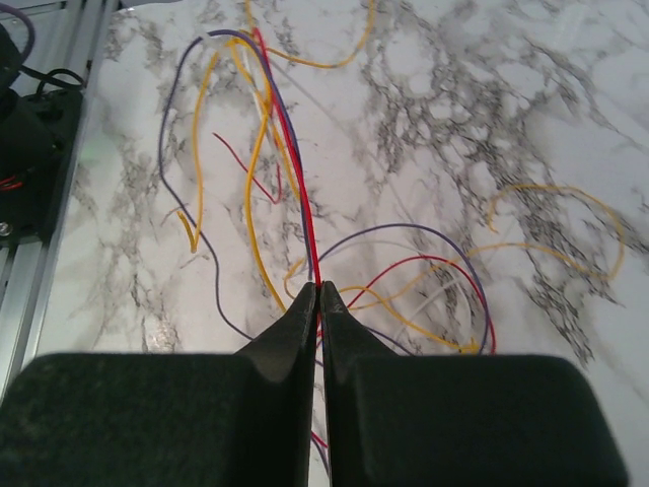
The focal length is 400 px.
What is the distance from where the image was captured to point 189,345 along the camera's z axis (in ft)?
0.940

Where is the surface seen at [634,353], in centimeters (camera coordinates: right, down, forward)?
(20.4, 7.2, 26.1)

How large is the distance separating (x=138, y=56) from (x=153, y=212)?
9.76 inches

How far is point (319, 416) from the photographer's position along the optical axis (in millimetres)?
112

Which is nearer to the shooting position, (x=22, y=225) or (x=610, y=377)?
(x=610, y=377)

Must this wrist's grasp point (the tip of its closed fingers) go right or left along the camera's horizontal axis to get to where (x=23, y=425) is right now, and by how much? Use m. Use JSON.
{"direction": "left", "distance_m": 0.017}

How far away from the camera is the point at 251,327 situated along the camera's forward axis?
290mm

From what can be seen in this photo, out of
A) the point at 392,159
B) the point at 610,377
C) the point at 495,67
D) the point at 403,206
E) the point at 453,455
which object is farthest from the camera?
the point at 495,67

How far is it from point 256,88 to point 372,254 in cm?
23.8

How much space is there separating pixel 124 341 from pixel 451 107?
1.166 feet

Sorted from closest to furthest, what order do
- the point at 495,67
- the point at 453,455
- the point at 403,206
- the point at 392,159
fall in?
1. the point at 453,455
2. the point at 403,206
3. the point at 392,159
4. the point at 495,67

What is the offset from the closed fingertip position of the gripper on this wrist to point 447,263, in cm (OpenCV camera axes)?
(9.8, -0.4, 15.5)

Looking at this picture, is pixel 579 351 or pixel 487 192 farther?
pixel 487 192

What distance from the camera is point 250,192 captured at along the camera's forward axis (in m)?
0.354

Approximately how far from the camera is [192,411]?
3.1 cm

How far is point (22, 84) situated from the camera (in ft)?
1.430

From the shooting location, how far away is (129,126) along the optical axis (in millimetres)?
413

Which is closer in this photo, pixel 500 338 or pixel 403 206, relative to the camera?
pixel 500 338

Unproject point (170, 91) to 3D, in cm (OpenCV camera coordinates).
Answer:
(-17.2, -16.9, 43.6)

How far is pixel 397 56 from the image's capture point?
0.436 metres

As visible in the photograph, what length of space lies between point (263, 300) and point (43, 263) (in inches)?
7.81

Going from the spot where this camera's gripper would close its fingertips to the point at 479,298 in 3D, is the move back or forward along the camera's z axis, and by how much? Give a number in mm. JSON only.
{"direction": "forward", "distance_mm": 139}

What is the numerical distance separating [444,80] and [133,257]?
34.5cm

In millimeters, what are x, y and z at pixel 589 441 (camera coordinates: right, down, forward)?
(20, 15, 29)

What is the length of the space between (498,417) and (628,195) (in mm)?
378

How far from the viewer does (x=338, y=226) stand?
0.328 m

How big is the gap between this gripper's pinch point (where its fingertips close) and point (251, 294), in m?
0.164
